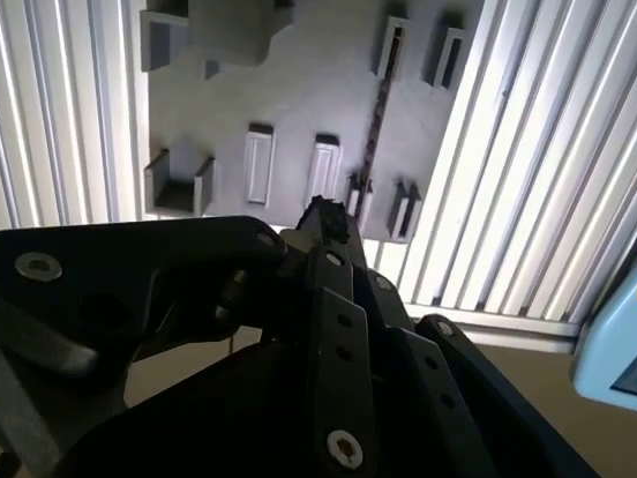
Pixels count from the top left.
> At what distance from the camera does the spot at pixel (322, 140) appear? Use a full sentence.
Measured from the camera, the spot at pixel (322, 140) is 320 mm away.
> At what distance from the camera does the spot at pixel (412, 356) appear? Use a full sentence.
Measured from the camera, the spot at pixel (412, 356) is 91 mm away.
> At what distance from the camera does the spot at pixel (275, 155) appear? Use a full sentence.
Measured from the camera, the spot at pixel (275, 155) is 328 mm away.
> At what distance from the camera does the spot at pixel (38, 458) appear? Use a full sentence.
Measured from the camera, the spot at pixel (38, 458) is 60 mm away.
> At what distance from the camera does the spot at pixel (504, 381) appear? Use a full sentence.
Measured from the camera, the spot at pixel (504, 381) is 104 mm away.
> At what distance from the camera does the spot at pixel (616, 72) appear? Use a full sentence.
Measured from the camera, the spot at pixel (616, 72) is 306 mm away.
